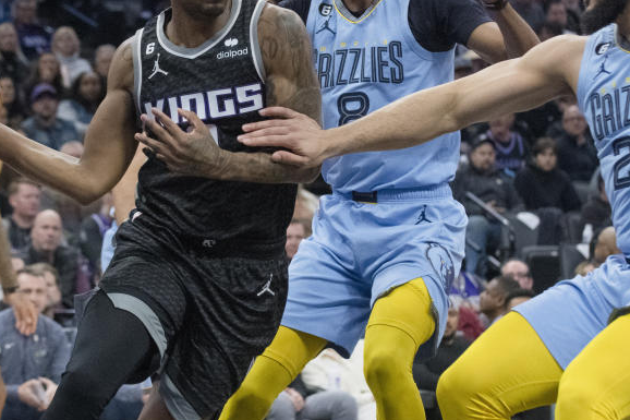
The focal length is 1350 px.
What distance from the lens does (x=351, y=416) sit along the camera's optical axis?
28.3 feet

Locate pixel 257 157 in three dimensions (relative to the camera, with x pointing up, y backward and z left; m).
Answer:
(0.16, -4.14, 0.18)

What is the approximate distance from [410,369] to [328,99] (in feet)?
3.63

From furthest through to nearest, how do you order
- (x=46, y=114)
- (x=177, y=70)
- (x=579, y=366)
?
(x=46, y=114) > (x=177, y=70) > (x=579, y=366)

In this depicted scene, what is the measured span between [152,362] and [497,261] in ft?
25.4

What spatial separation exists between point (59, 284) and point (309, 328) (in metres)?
4.94

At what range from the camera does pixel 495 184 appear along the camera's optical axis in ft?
39.9

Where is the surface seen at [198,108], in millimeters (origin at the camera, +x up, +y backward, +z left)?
(323, -4293, 370)

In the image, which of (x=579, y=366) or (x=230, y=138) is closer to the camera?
(x=579, y=366)

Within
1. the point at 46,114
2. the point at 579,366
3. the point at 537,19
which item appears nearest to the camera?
the point at 579,366

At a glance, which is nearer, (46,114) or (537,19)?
(46,114)

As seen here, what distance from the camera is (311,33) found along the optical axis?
5354 millimetres

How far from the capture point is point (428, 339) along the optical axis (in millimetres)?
4985

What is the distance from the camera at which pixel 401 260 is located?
4.97m

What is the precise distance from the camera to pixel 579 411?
3543 millimetres

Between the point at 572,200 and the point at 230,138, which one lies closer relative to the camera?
the point at 230,138

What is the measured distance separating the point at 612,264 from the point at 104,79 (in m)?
9.65

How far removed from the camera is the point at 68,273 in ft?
32.5

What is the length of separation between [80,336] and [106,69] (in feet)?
29.8

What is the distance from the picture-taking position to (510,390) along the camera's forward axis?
12.9 ft

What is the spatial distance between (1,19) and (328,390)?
6.67m

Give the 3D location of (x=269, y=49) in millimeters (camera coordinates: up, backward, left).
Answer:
(516, -4343, 146)

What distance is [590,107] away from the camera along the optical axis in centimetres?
403
